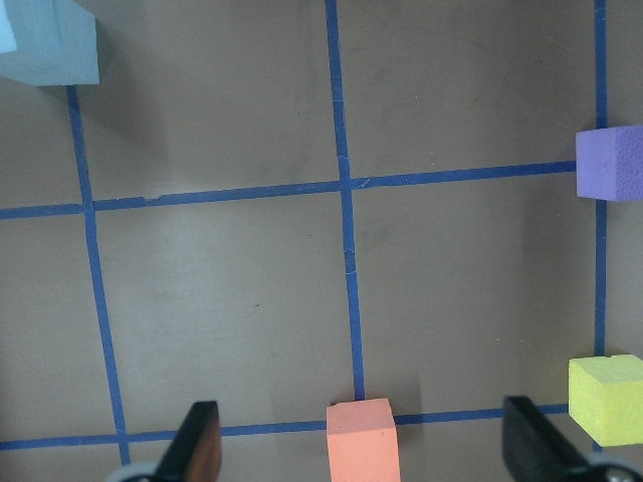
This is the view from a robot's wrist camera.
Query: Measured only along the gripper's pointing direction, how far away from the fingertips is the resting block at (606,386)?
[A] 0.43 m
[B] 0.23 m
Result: B
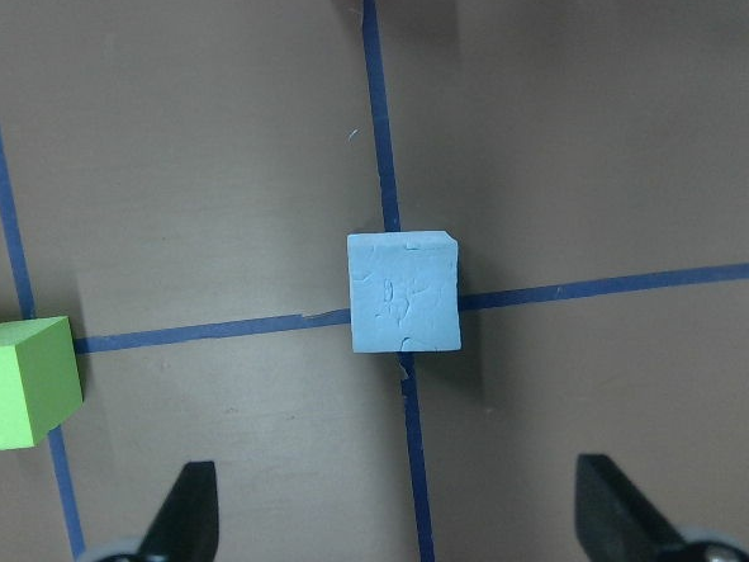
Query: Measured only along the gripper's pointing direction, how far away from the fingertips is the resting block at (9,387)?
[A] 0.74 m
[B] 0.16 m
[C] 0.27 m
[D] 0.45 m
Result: B
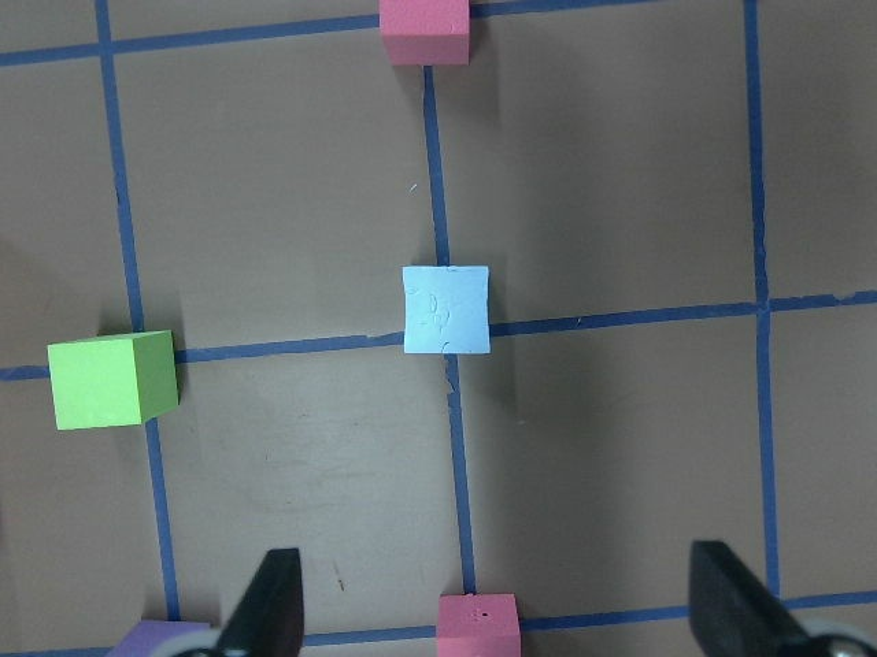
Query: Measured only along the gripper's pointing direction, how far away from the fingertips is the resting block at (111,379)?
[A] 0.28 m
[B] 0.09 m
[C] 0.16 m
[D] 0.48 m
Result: A
